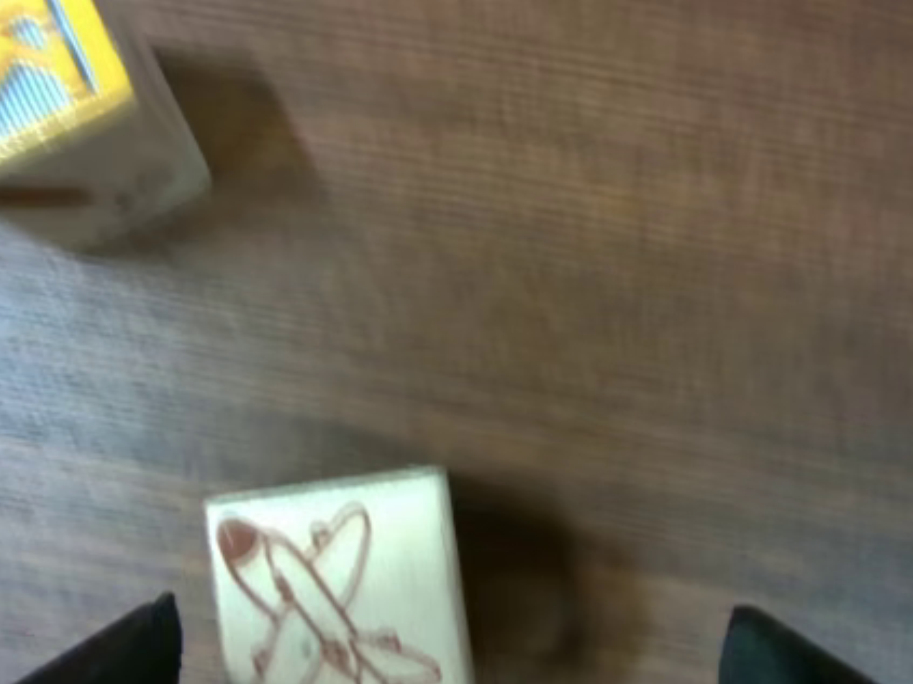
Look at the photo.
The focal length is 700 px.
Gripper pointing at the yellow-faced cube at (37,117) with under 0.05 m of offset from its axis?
no

